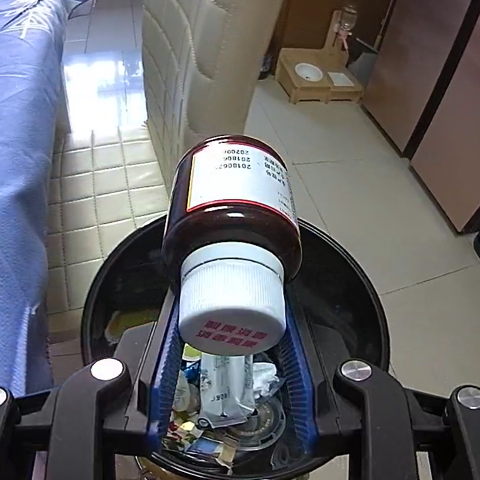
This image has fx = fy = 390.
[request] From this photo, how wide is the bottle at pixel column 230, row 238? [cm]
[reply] 4.1 cm
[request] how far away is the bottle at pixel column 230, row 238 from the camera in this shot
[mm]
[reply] 107 mm
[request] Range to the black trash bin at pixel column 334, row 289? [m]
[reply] 0.315 m
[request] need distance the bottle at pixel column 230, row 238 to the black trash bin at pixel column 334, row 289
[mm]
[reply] 234 mm
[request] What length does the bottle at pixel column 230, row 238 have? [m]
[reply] 0.070 m
